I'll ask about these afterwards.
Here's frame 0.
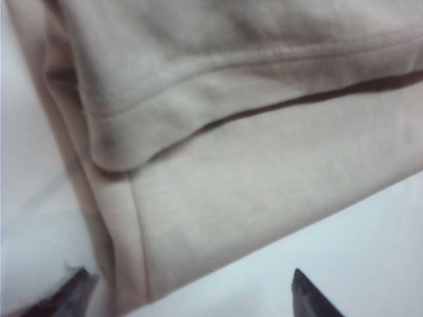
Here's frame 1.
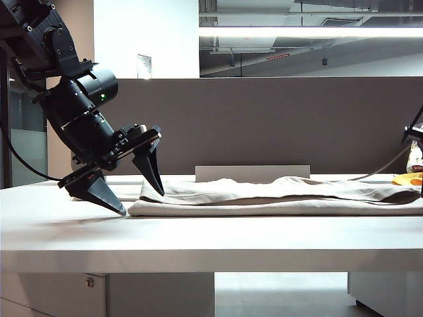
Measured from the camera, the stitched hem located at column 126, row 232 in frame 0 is 11 centimeters away.
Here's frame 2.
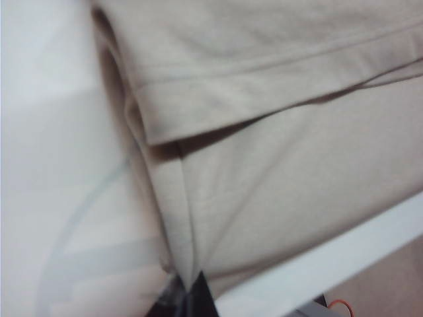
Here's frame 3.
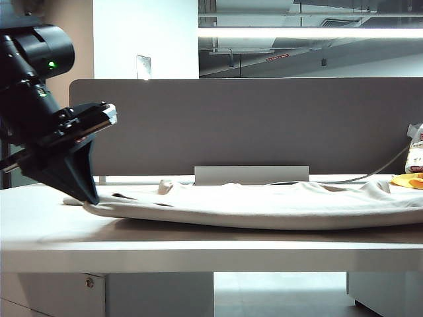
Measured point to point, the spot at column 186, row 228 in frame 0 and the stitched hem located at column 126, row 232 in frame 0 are 2 centimeters apart.
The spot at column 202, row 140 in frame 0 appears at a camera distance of 12 centimeters.
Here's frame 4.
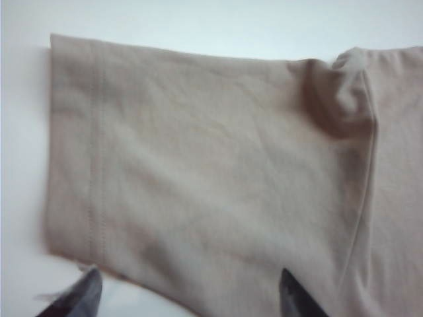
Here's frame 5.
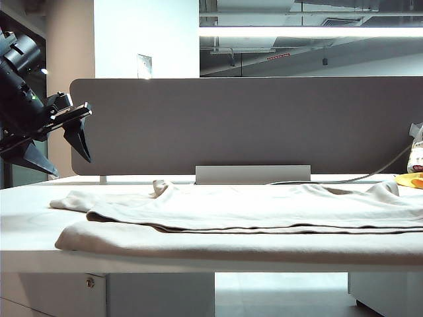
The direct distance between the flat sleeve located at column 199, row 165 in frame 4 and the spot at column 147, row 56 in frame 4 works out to 8 centimeters.
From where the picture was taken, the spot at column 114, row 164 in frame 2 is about 13 centimeters away.
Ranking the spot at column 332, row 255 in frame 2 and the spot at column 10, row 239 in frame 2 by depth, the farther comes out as the spot at column 332, row 255 in frame 2.
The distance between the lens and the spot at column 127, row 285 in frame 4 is 16 centimeters.
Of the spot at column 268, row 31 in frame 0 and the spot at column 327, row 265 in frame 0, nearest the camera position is the spot at column 268, row 31 in frame 0.
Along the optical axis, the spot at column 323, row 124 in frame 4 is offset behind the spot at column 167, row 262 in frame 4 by 6 centimeters.
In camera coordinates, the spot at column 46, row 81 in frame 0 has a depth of 10 centimeters.
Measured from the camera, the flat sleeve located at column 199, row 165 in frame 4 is 19 centimeters away.
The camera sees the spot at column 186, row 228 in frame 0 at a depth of 12 centimeters.
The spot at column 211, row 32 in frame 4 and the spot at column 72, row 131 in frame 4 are 12 centimeters apart.
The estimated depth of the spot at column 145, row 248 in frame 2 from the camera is 13 centimeters.
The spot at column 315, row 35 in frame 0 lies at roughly 12 centimeters from the camera.
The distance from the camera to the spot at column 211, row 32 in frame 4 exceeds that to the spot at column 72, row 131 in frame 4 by 5 centimeters.
